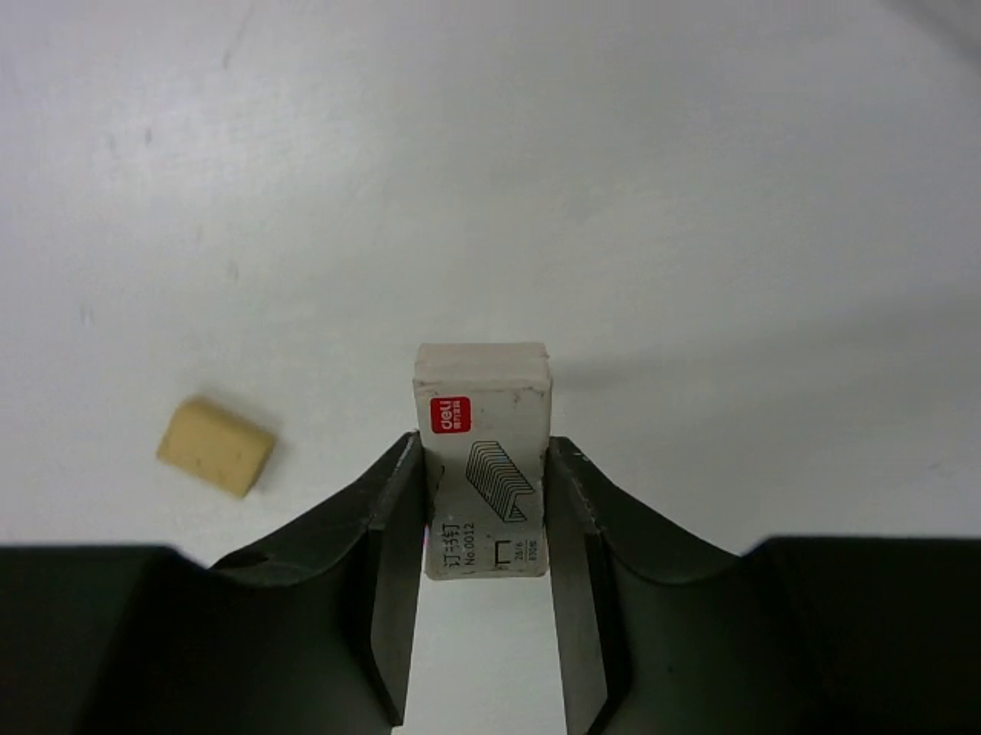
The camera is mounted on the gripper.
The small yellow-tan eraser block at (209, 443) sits 0.19 m from the camera.
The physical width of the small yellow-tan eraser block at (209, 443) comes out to 0.03 m.
